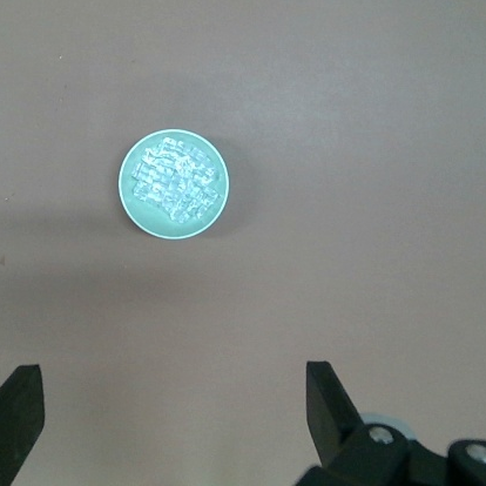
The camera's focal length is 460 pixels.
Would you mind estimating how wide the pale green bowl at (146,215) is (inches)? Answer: 5.3 in.
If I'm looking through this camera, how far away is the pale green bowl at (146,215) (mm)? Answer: 580 mm.
